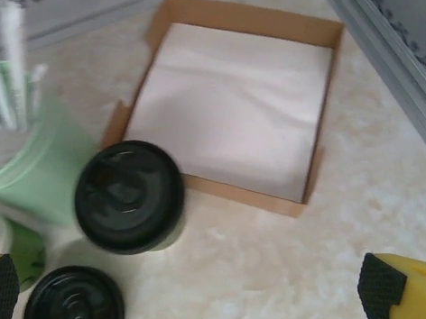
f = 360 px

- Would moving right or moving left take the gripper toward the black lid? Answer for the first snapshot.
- left
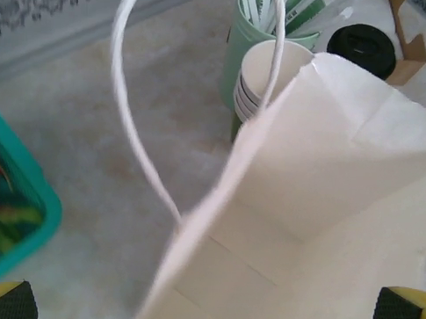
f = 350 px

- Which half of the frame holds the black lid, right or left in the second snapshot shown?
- right
